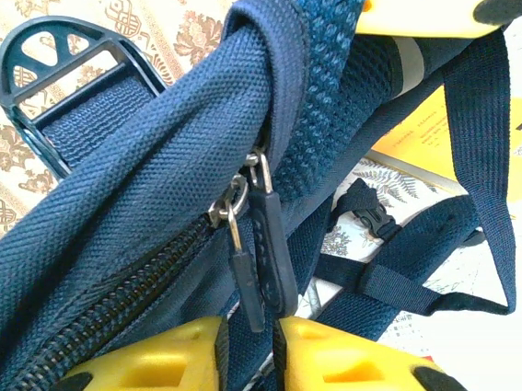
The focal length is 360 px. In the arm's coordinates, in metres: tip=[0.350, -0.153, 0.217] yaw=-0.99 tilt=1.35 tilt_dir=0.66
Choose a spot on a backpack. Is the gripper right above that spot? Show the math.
Backpack: pixel (186, 212)
Where the gripper would land: (253, 331)
Gap right in the image ≈ 0.001 m
Gap up in the image ≈ 0.003 m
Image right, in the arm's axes = (cos(yaw), sin(yaw)) = (cos(-0.99), sin(-0.99)) = (0.549, -0.836)
Image up, in the arm's axes = (-sin(yaw), cos(yaw)) = (0.836, 0.549)
Move = gap right × image right + gap up × image up = 0.001 × (0.549, -0.836) + 0.003 × (0.836, 0.549) = (0.003, 0.001) m
New position = tip + move = (0.350, -0.153) + (0.003, 0.001) = (0.353, -0.152) m
Distance to move = √(0.003² + 0.001²) = 0.003 m
Lined up (within 0.02 m)? 0.003 < 0.02, so yes
